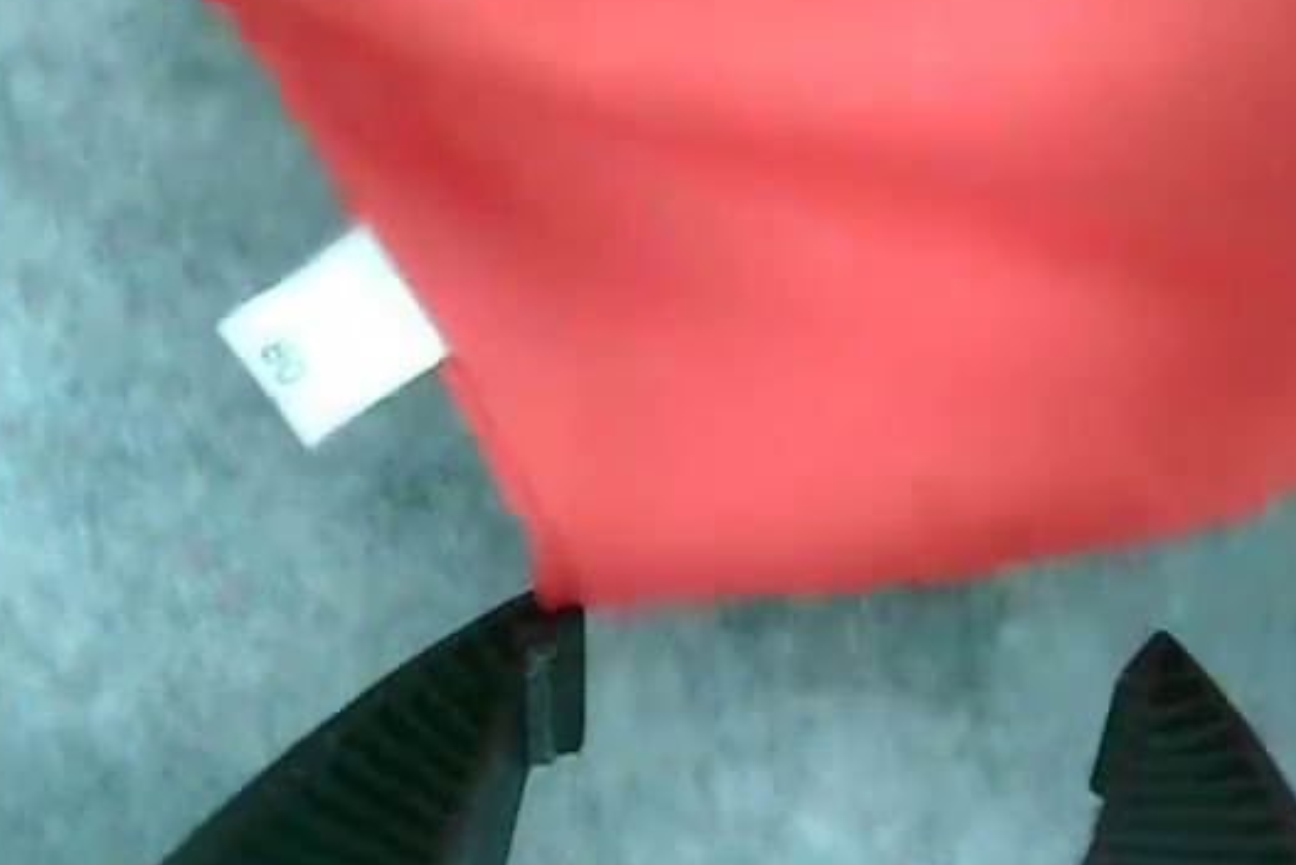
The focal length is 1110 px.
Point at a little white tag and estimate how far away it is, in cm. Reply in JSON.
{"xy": [333, 333], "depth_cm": 13.4}
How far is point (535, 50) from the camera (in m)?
0.123
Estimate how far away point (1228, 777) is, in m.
0.096
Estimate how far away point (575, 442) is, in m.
0.140
